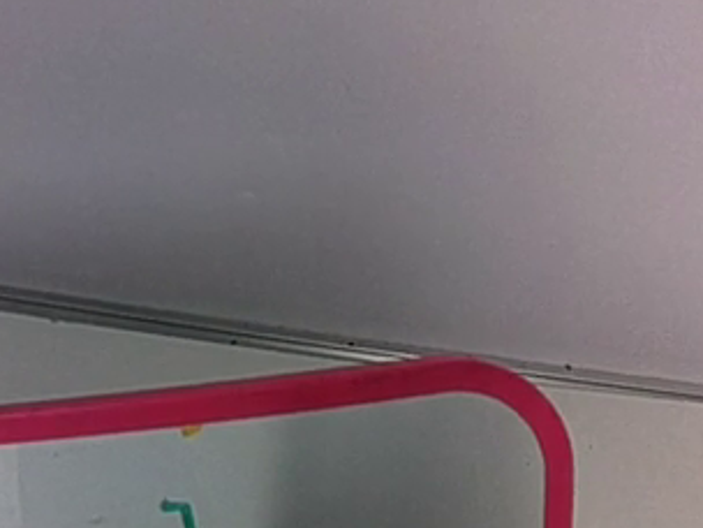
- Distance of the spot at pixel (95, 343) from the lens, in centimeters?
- around 52 centimeters
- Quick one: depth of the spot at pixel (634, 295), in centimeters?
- around 50 centimeters
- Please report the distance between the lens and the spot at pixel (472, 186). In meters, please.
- around 0.48 meters
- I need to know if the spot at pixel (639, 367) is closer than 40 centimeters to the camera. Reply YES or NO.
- NO
